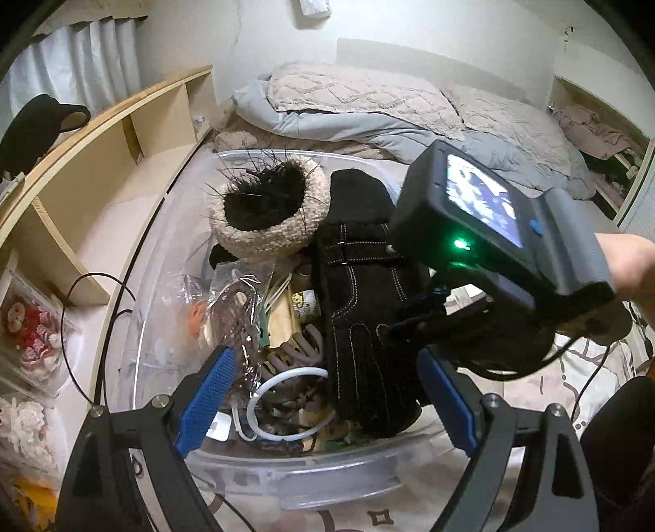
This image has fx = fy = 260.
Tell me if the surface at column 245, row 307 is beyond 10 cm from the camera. yes
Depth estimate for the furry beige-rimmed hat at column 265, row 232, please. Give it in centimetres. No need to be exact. 24 cm
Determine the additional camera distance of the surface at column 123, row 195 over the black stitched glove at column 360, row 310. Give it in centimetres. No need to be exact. 35 cm
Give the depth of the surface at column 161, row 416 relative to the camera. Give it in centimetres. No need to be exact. 6 cm
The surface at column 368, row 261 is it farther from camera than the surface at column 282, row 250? no
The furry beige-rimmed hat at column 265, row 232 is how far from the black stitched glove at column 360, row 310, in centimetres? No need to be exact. 12 cm
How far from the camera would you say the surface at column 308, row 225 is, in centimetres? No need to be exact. 24 cm
